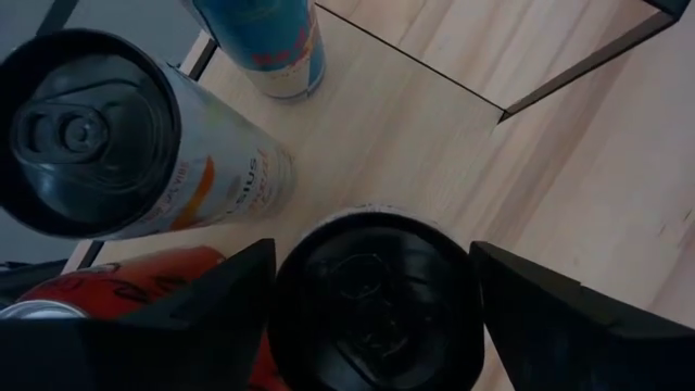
| depth of the red can at [98, 288] | 13 cm |
| depth of the shelf at [369, 120] | 24 cm |
| depth of the surface at [548, 103] | 28 cm |
| depth of the surface at [610, 291] | 28 cm |
| depth of the surface at [584, 325] | 6 cm |
| depth of the surface at [539, 116] | 28 cm |
| more remote of the surface at [652, 103] and the surface at [381, 226] | The surface at [652, 103] |
